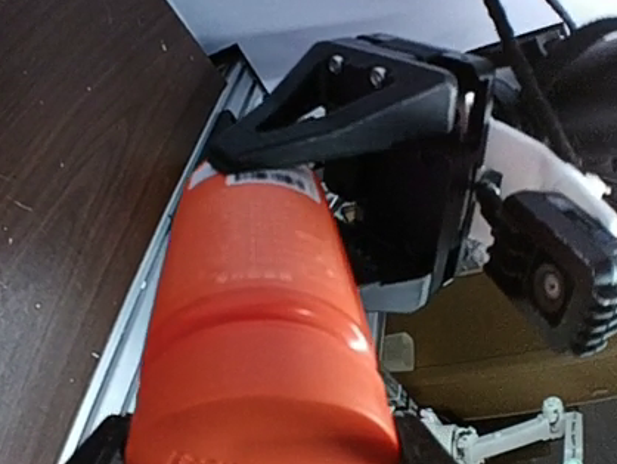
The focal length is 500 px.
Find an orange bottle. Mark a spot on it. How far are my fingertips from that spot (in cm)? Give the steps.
Where the fingertips would meet: pixel (260, 444), depth: about 9.3 cm
Orange bottle: pixel (263, 423), depth: about 7.2 cm
Forward = object depth - fingertip depth = 7.2 - 9.3 = -2.1 cm
Right of the fingertips: about 0.0 cm
Down from the fingertips: about -1.6 cm
Total distance = sqrt(forward^2 + right^2 + down^2) = sqrt((-2.1)^2 + 0.0^2 + (-1.6)^2) = 2.6 cm
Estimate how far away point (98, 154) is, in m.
0.45
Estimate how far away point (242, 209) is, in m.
0.12
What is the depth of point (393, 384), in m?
0.86
